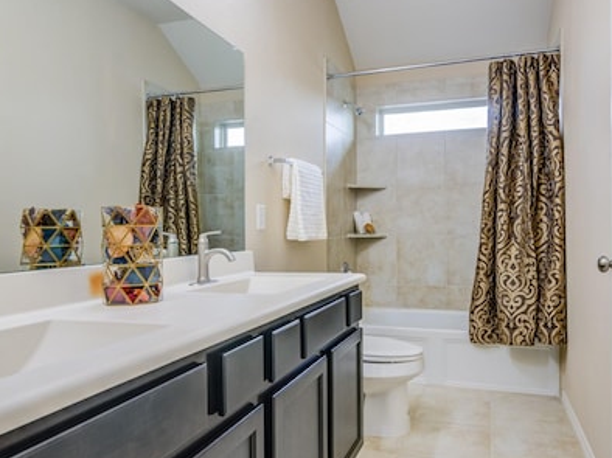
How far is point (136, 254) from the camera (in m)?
1.20
